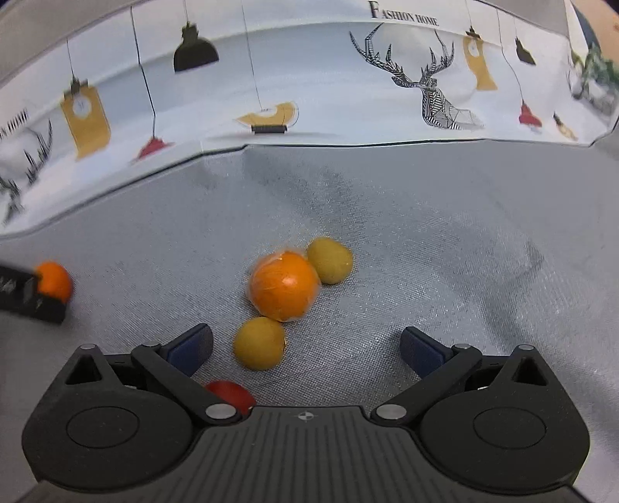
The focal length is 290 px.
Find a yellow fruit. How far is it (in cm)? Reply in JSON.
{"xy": [259, 343], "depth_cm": 13.0}
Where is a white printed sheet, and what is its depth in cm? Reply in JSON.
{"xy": [329, 97], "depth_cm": 28.9}
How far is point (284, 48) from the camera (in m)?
0.283
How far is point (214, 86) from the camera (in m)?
0.292
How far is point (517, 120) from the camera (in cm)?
35.5
